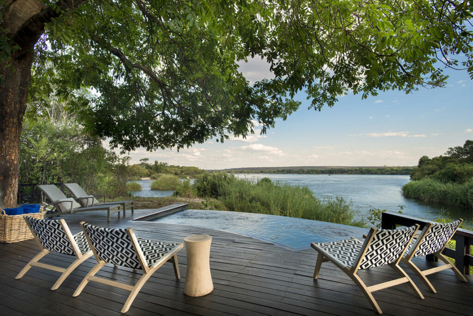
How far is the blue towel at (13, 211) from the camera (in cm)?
400.4
